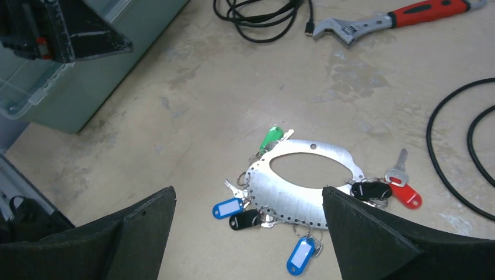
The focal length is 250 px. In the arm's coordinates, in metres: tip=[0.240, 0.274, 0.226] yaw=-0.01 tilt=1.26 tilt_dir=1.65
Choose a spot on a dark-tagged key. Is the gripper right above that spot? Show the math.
Dark-tagged key: at (244, 220)
Going straight down, the gripper lands at: (293, 228)
Gap right in the image ≈ -0.063 m
Gap up in the image ≈ 0.011 m
Image right, in the arm's axes = (cos(yaw), sin(yaw)) = (cos(-0.01), sin(-0.01)) = (1.000, -0.010)
Image up, in the arm's axes = (-sin(yaw), cos(yaw)) = (0.010, 1.000)
Move = gap right × image right + gap up × image up = -0.063 × (1.000, -0.010) + 0.011 × (0.010, 1.000) = (-0.063, 0.012) m
New position = tip + move = (0.240, 0.274) + (-0.063, 0.012) = (0.177, 0.286) m
Distance to move = √((-0.063)² + 0.012²) = 0.064 m
Lined up (within 0.02 m)? 0.064 ≥ 0.02, so no
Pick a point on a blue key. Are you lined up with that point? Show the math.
Blue key: at (229, 207)
Going straight down, the gripper lands at: (293, 228)
Gap right in the image ≈ -0.086 m
Gap up in the image ≈ 0.030 m
Image right, in the arm's axes = (cos(yaw), sin(yaw)) = (cos(-0.01), sin(-0.01)) = (1.000, -0.010)
Image up, in the arm's axes = (-sin(yaw), cos(yaw)) = (0.010, 1.000)
Move = gap right × image right + gap up × image up = -0.086 × (1.000, -0.010) + 0.030 × (0.010, 1.000) = (-0.086, 0.031) m
New position = tip + move = (0.240, 0.274) + (-0.086, 0.031) = (0.154, 0.305) m
Distance to move = √((-0.086)² + 0.031²) = 0.091 m
Lined up (within 0.02 m)? 0.091 ≥ 0.02, so no
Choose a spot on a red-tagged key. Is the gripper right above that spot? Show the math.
Red-tagged key: at (406, 195)
Going straight down, the gripper lands at: (293, 228)
Gap right in the image ≈ 0.143 m
Gap up in the image ≈ 0.033 m
Image right, in the arm's axes = (cos(yaw), sin(yaw)) = (cos(-0.01), sin(-0.01)) = (1.000, -0.010)
Image up, in the arm's axes = (-sin(yaw), cos(yaw)) = (0.010, 1.000)
Move = gap right × image right + gap up × image up = 0.143 × (1.000, -0.010) + 0.033 × (0.010, 1.000) = (0.143, 0.032) m
New position = tip + move = (0.240, 0.274) + (0.143, 0.032) = (0.383, 0.306) m
Distance to move = √(0.143² + 0.032²) = 0.147 m
Lined up (within 0.02 m)? 0.147 ≥ 0.02, so no
